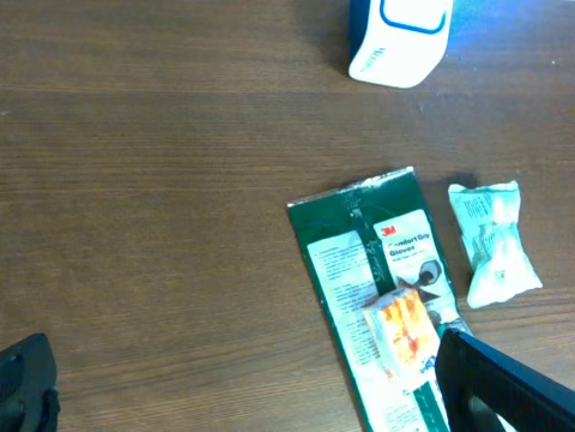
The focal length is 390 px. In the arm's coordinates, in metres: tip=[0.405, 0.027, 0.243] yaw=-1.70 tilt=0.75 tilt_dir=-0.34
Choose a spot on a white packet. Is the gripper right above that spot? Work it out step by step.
White packet: pixel (488, 205)
Spot straight below the gripper: (189, 333)
Gap right in the picture: about 0.286 m
Gap up in the picture: about 0.123 m
Picture right, in the arm's axes = (cos(yaw), sin(yaw)) = (cos(-1.70), sin(-1.70)) = (-0.129, -0.992)
Picture up, in the arm's axes = (-sin(yaw), cos(yaw)) = (0.992, -0.129)
Move = gap right * picture right + gap up * picture up = 0.286 * (-0.129, -0.992) + 0.123 * (0.992, -0.129) = (0.085, -0.300) m
Goal = tip + move = (0.405, 0.027) + (0.085, -0.300) = (0.490, -0.273) m
Length of the move = sqrt(0.085^2 + (-0.300)^2) = 0.312 m
Lined up (within 0.02 m)? 0.312 >= 0.02, so no
